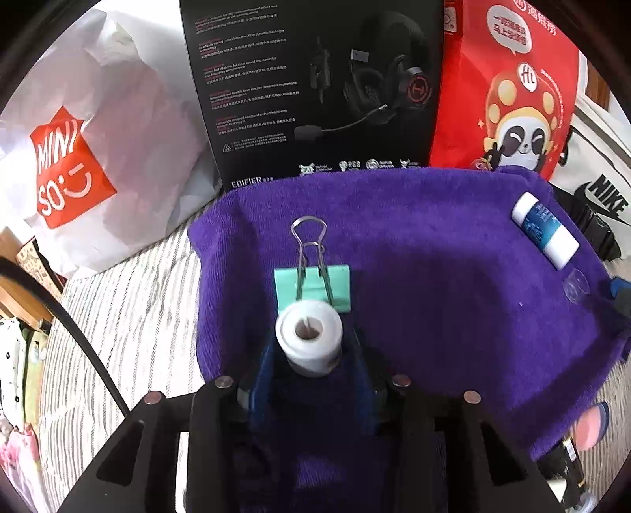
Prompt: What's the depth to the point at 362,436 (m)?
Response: 0.096 m.

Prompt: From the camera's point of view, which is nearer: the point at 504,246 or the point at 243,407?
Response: The point at 243,407.

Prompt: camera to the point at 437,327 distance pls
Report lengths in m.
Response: 0.126 m.

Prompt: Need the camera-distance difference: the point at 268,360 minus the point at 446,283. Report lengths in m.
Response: -0.050 m.

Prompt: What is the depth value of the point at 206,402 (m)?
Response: 0.065 m.

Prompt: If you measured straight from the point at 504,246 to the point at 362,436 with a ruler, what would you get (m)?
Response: 0.185 m.

